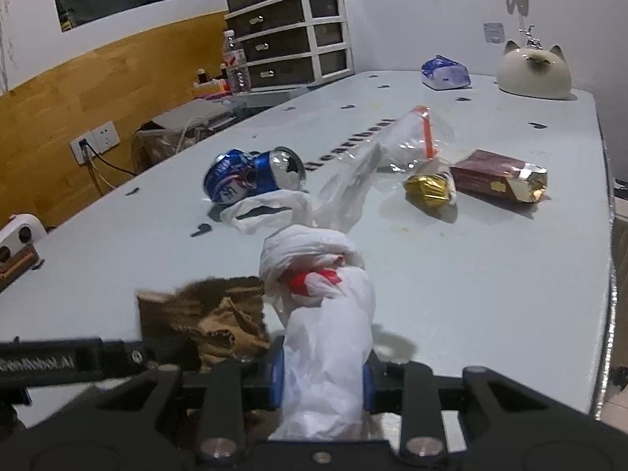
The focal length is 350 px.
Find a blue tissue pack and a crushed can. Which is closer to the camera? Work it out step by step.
Blue tissue pack: at (441, 73), depth ≈ 66.8 cm
Crushed can: at (236, 175), depth ≈ 35.5 cm
Depths: 35.5 < 66.8
Closer: crushed can
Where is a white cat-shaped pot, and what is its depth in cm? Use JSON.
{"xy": [533, 71], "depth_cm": 55.3}
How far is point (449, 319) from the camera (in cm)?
21.0
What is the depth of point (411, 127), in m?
0.37
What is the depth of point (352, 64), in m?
1.03
